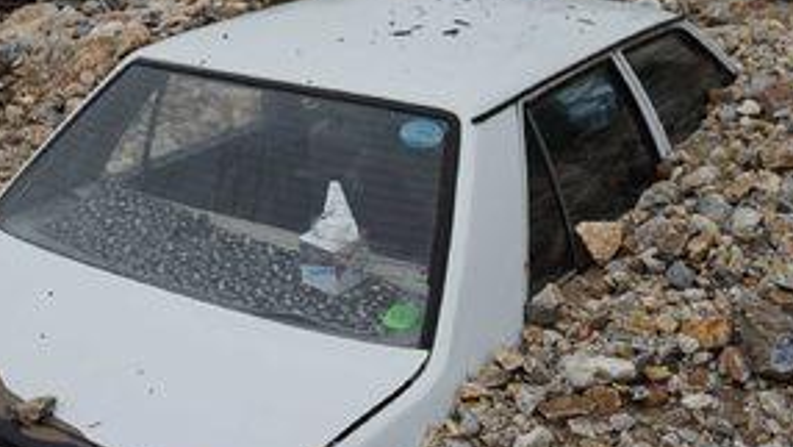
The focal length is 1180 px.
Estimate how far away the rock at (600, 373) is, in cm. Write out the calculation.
Endpoints: (560, 370), (637, 371)
Real span ≈ 18.5 cm
Span in pixels = √((637 − 560)² + (371 − 370)²) = 77 px
Distance from the camera = focal length × real span / span in pixels = 1180 × 18.5 / 77 = 283.5 cm
